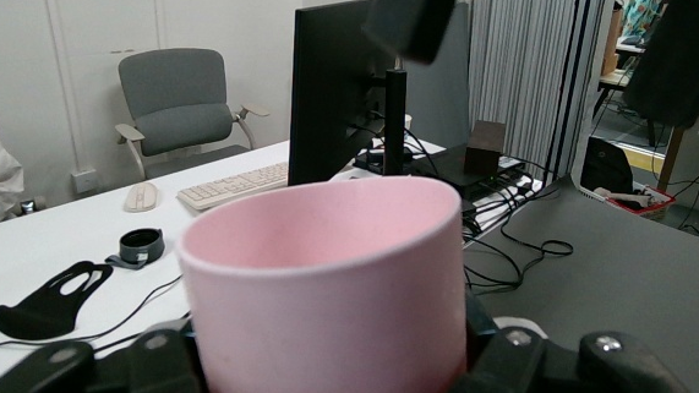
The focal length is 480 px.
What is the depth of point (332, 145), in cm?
86.9
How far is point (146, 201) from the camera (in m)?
1.048
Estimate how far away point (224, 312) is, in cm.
9.3
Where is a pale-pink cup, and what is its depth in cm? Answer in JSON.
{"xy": [325, 285], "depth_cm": 8.8}
